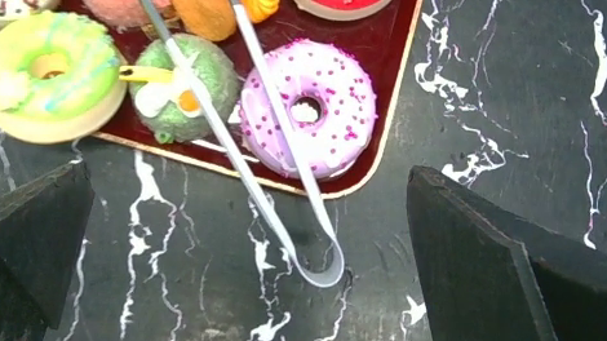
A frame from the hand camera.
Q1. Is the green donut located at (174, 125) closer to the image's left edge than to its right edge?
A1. yes

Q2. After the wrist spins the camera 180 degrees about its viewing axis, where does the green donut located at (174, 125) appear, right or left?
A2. right

